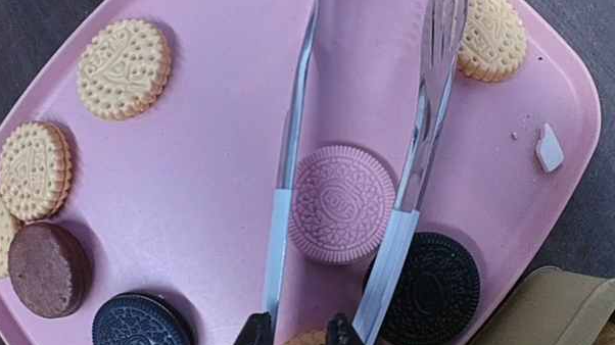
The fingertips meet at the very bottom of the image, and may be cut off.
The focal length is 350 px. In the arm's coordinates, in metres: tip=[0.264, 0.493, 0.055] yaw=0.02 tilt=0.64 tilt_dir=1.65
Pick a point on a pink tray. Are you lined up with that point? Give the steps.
Pink tray: at (169, 208)
Where the gripper would land if lowered vertically: (302, 302)
Error right in the image: about -0.054 m
Error up in the image: about 0.037 m
Image right, in the arm's axes = (cos(yaw), sin(yaw)) = (cos(0.02), sin(0.02)) = (1.000, 0.020)
Image up, in the arm's axes = (-sin(yaw), cos(yaw)) = (-0.020, 1.000)
Move = error right * image right + error up * image up = -0.054 * (1.000, 0.020) + 0.037 * (-0.020, 1.000) = (-0.055, 0.036) m
Goal = tip + move = (0.264, 0.493) + (-0.055, 0.036) = (0.209, 0.529) m
Length of the move = sqrt((-0.055)^2 + 0.036^2) = 0.066 m
Lined up (within 0.02 m)? 0.066 >= 0.02, so no
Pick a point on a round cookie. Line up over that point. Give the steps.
Round cookie: at (123, 72)
Where the gripper would land if lowered vertically: (302, 302)
Error right in the image: about -0.075 m
Error up in the image: about 0.094 m
Image right, in the arm's axes = (cos(yaw), sin(yaw)) = (cos(0.02), sin(0.02)) = (1.000, 0.020)
Image up, in the arm's axes = (-sin(yaw), cos(yaw)) = (-0.020, 1.000)
Move = error right * image right + error up * image up = -0.075 * (1.000, 0.020) + 0.094 * (-0.020, 1.000) = (-0.077, 0.092) m
Goal = tip + move = (0.264, 0.493) + (-0.077, 0.092) = (0.187, 0.585) m
Length of the move = sqrt((-0.077)^2 + 0.092^2) = 0.120 m
Lined up before moving (within 0.02 m)? 0.120 >= 0.02, so no
